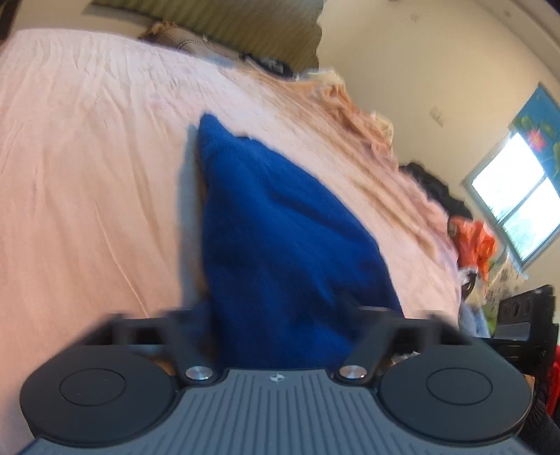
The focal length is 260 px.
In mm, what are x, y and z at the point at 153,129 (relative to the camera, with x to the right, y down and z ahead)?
(-120, -100, 223)

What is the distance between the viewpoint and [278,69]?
115.1 centimetres

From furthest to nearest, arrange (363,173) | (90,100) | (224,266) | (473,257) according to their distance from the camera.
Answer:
(473,257)
(363,173)
(90,100)
(224,266)

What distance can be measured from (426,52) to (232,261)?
8.674 feet

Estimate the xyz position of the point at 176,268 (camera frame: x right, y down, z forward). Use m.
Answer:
(-0.059, 0.022, 0.148)

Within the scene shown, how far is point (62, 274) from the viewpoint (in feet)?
0.32

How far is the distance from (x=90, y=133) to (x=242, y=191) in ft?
0.46

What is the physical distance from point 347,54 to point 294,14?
0.89 metres

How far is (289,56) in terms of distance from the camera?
168.9cm

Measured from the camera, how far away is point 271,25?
4.352 ft

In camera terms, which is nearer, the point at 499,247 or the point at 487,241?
the point at 487,241

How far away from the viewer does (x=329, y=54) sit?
1963 millimetres

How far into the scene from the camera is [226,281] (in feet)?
0.47

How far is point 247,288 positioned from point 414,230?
1.966 ft

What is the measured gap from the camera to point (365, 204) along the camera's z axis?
19.60 inches

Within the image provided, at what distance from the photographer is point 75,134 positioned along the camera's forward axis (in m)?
0.15

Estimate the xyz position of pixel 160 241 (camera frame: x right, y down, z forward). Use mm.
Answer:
(-72, 6, 153)

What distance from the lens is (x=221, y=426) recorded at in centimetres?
4.2

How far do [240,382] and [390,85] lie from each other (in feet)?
8.25

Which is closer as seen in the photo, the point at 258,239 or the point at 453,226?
the point at 258,239

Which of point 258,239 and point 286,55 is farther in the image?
point 286,55

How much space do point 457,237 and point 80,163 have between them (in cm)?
116.5

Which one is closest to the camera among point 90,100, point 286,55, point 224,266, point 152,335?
point 152,335
